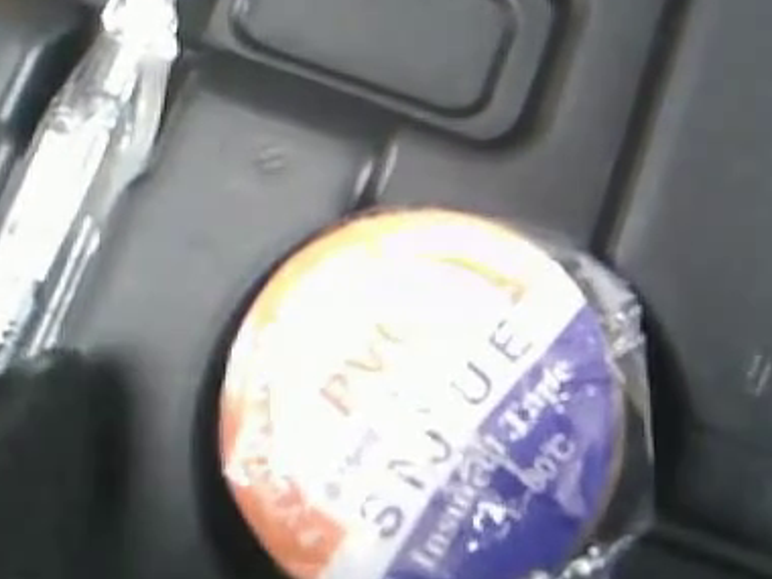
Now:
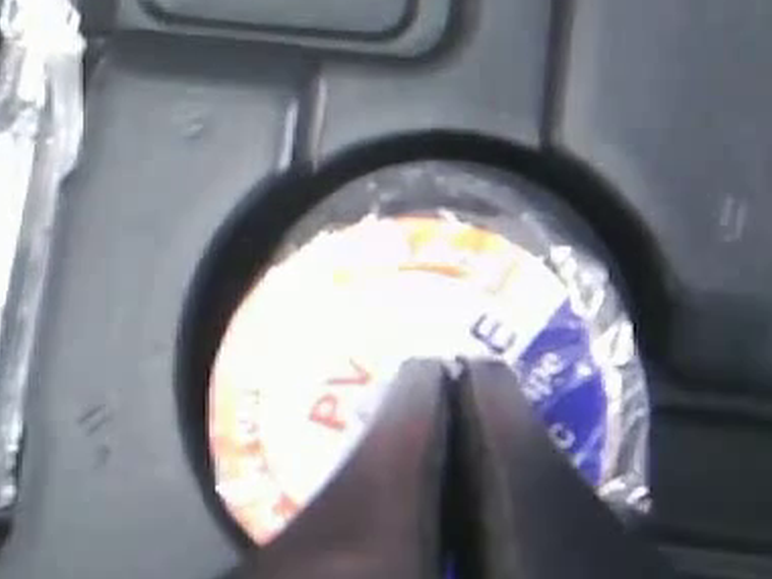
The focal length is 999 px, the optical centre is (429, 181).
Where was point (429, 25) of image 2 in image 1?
[501, 115]
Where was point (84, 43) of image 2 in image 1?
[176, 52]
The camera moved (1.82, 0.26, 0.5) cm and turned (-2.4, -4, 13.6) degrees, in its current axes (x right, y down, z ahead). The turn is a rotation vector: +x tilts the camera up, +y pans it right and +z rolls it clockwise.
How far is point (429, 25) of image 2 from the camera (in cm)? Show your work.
Same point in image 1: (501, 115)
Lens distortion: small
Corrected for the turn = (501, 115) rotated by (2.4, 4, -13.6) degrees = (549, 49)
Parallax in x = 549 - 429 = 120 px
Pixels from centre = 549 - 429 = 120 px
Depth = (focal length * move right - pixels from centre * move ahead) / parallax = (999 * 1.82 - 120 * 0.5) / 120 = (1818.18 - 60) / 120 = 1758.18 / 120 = 14.7 cm
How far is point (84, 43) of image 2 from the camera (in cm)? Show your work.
Same point in image 1: (176, 52)
Lens distortion: small
Corrected for the turn = (176, 52) rotated by (2.4, 4, -13.6) degrees = (220, 66)
Parallax in x = 220 - 84 = 136 px
Pixels from centre = 220 - 429 = -209 px
Depth = (focal length * move right - pixels from centre * move ahead) / parallax = (999 * 1.82 - (-209) * 0.5) / 136 = (1818.18 - (-104.5)) / 136 = 1922.68 / 136 = 14.1 cm
